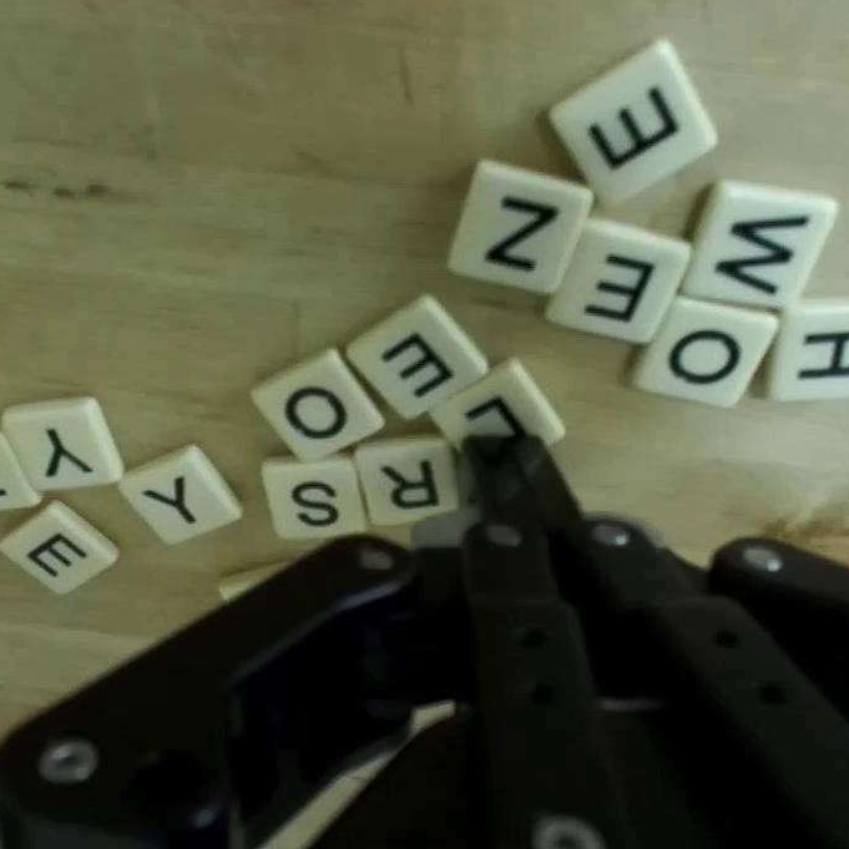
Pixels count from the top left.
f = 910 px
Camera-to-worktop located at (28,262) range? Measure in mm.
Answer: 159
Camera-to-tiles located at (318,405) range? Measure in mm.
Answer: 167
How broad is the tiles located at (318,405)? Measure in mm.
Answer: 19
